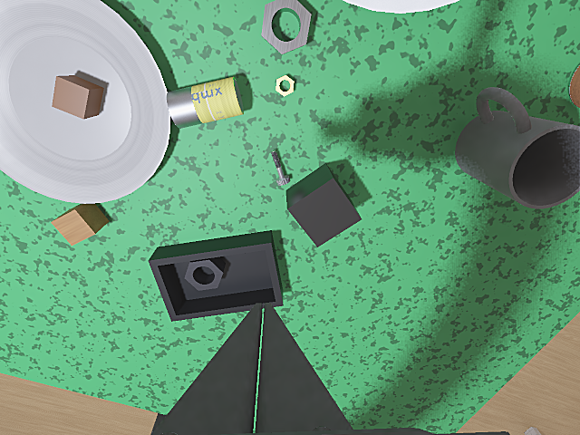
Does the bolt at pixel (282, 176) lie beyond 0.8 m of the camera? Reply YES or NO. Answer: NO.
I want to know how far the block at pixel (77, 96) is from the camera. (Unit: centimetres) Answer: 28.2 cm.
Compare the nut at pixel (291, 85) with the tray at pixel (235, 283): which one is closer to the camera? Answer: The nut.
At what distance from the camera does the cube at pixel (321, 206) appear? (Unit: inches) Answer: 12.2 in.
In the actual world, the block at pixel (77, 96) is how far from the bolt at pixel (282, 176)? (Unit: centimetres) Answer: 19.3 cm.
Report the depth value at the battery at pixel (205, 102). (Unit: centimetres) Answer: 28.5 cm.
